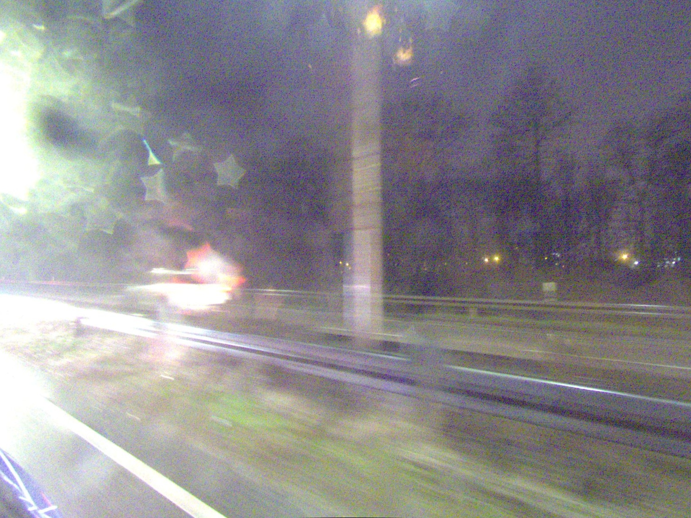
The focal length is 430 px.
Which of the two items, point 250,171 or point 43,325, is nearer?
point 43,325

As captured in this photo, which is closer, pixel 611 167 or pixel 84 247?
pixel 611 167

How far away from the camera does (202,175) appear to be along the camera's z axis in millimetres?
40080

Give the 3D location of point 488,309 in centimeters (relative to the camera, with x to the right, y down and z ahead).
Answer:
(451, 153, 1345)

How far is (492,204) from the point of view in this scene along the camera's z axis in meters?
19.1

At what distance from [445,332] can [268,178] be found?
39.8m

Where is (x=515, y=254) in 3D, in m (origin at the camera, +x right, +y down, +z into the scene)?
(7.29, -0.17, 18.26)

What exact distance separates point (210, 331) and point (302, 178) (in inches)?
1463

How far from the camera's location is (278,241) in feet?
156

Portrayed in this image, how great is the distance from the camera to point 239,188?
191ft

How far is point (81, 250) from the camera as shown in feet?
185

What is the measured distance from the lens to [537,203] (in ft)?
114

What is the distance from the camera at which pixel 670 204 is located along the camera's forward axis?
27.5 m

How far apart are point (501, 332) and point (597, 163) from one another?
28.9m

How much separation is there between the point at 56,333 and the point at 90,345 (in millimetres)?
1514

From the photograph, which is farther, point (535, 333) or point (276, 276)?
point (276, 276)

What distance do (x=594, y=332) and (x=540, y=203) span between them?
1056 inches

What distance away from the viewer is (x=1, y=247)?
75699 millimetres

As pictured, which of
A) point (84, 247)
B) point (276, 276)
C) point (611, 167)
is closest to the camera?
point (611, 167)

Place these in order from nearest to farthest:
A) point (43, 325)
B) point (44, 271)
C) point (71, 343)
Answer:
1. point (71, 343)
2. point (43, 325)
3. point (44, 271)

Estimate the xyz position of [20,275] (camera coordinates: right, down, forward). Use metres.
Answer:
(-53.25, 2.60, 71.92)

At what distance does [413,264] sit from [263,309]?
796 cm

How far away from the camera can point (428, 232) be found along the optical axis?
19400 millimetres
